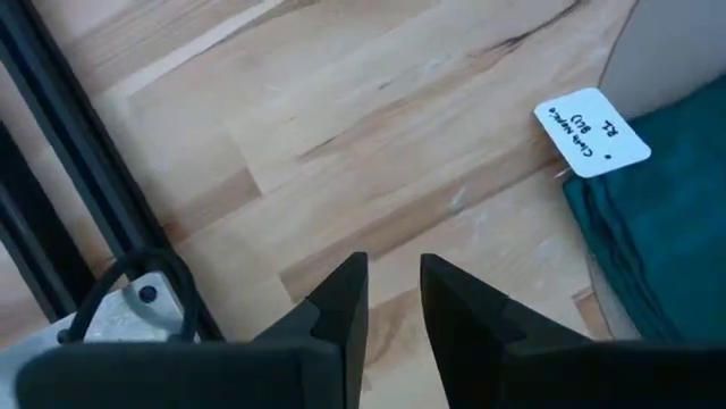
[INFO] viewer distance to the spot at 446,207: 0.205 m
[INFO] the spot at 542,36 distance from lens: 0.193 m
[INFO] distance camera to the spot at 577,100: 0.192 m
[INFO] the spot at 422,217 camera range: 0.207 m
